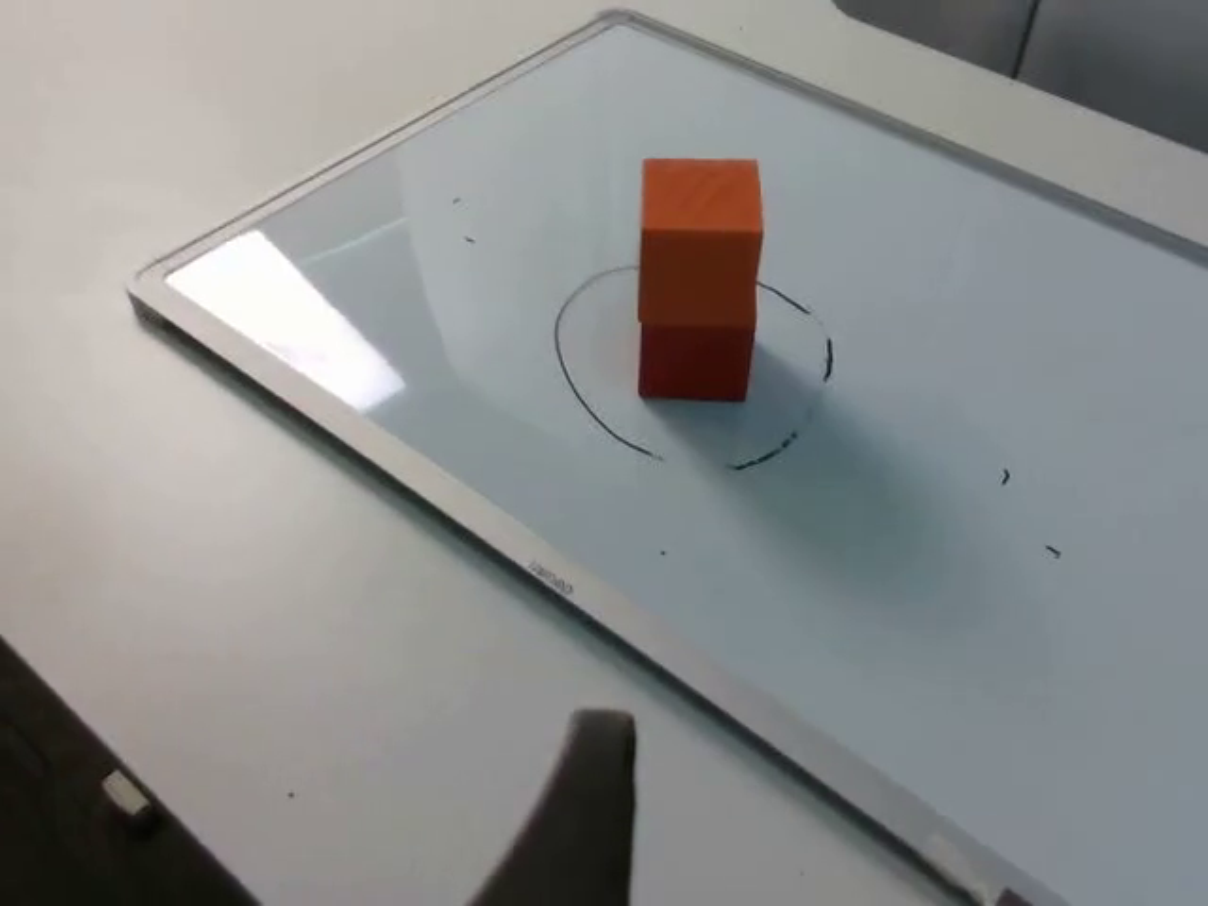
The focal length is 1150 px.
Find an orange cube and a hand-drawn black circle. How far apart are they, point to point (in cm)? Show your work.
Orange cube: at (703, 206), depth ~ 46.1 cm
Hand-drawn black circle: at (778, 293), depth ~ 57.9 cm
Difference in the image plane ~ 5.1 cm
Depth difference = 57.9 - 46.1 = 11.8 cm
Distance = sqrt(difference in the image plane**2 + depth difference**2) = sqrt(5.1**2 + 11.8**2) = 12.9 cm
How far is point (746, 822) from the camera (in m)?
0.399
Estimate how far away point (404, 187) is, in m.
0.642
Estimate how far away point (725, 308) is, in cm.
48.1
